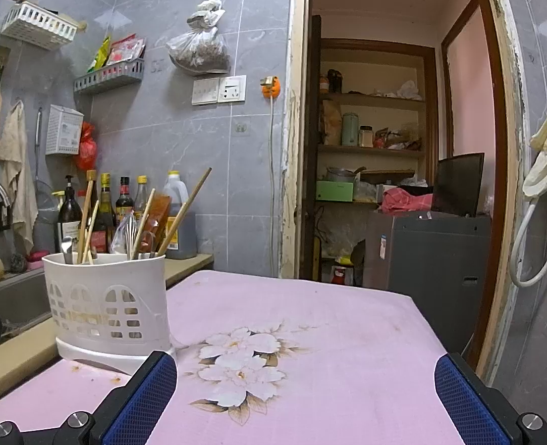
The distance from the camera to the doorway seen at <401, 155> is 202 cm.
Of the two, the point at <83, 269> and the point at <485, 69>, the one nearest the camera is the point at <83, 269>.
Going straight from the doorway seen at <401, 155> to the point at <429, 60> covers 77 cm.
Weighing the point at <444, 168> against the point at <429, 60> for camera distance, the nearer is the point at <444, 168>.
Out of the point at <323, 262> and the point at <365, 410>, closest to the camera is the point at <365, 410>.
